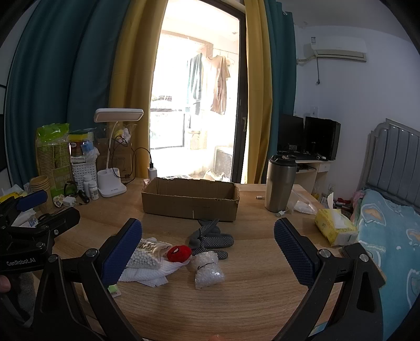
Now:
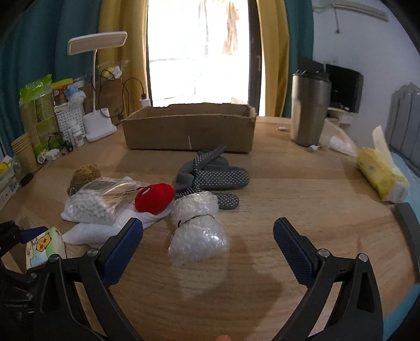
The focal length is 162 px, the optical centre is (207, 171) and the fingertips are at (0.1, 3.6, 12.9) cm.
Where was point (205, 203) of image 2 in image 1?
[211, 257]
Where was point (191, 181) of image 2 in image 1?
[199, 243]
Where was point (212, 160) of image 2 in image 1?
[211, 230]
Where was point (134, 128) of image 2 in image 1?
[151, 200]
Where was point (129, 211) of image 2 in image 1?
[165, 261]
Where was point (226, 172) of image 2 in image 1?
[220, 237]
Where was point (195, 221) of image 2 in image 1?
[207, 266]
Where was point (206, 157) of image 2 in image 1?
[207, 228]
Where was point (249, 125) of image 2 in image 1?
[234, 205]
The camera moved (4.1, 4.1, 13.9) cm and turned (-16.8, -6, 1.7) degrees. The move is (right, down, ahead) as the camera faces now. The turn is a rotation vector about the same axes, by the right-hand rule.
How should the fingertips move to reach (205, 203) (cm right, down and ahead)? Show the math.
Match in image 1: (211, 257)
Lens distortion: noticeable, but triangulation still works here
Corrected for the turn = (211, 257) rotated by (16.8, 6, -1.7) degrees = (229, 203)
Parallax in x = 229 - 205 = 24 px
Pixels from centre = 229 - 207 = 22 px
Depth = (focal length · move right - pixels from centre · move ahead) / parallax = (162 · 4.1 - 22 · 13.9) / 24 = (664.2 - 305.8) / 24 = 358.4 / 24 = 14.9 cm
Right of the camera = (x - centre x) · depth / focal length = (205 - 207) · 14.9 / 162 = -0.2 cm
Down from the camera = (y - centre y) · depth / focal length = (203 - 171) · 14.9 / 162 = 2.9 cm
Offset = (right, down, depth) - fingertips = (-0.2, 2.9, 14.9) - (0.1, 3.6, 12.9) = (-0.3, -0.7, 2.0) cm
If I closed now, would that point be between the fingertips? no
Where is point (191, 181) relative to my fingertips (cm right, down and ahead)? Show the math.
Match in image 1: (199, 243)
Lens distortion: small
Corrected for the turn = (199, 243) rotated by (16.8, 6, -1.7) degrees = (217, 191)
Parallax in x = 217 - 191 = 26 px
Pixels from centre = 217 - 207 = 10 px
Depth = (focal length · move right - pixels from centre · move ahead) / parallax = (162 · 4.1 - 10 · 13.9) / 26 = (664.2 - 139) / 26 = 525.2 / 26 = 20.2 cm
Right of the camera = (x - centre x) · depth / focal length = (191 - 207) · 20.2 / 162 = -2.0 cm
Down from the camera = (y - centre y) · depth / focal length = (181 - 171) · 20.2 / 162 = 1.2 cm
Offset = (right, down, depth) - fingertips = (-2.0, 1.2, 20.2) - (0.1, 3.6, 12.9) = (-2.1, -2.4, 7.3) cm
If I closed now, would that point be between the fingertips? no
